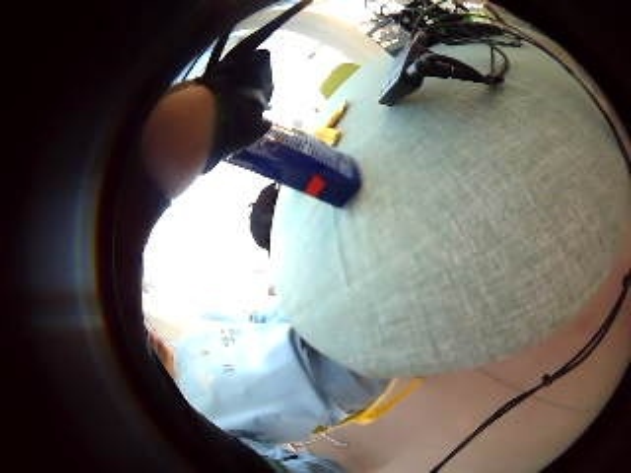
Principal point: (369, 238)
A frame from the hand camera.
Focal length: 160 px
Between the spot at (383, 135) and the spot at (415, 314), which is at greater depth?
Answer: The spot at (383, 135).
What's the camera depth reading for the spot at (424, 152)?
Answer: 0.094m.
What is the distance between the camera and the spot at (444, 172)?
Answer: 0.080m.
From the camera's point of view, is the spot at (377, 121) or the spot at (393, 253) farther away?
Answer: The spot at (377, 121).
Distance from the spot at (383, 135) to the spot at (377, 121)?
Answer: 0.037m.
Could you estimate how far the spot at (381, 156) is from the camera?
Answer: 0.129m.
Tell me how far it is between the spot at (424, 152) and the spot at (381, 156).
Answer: 0.046m.
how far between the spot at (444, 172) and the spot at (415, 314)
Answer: 0.078m.
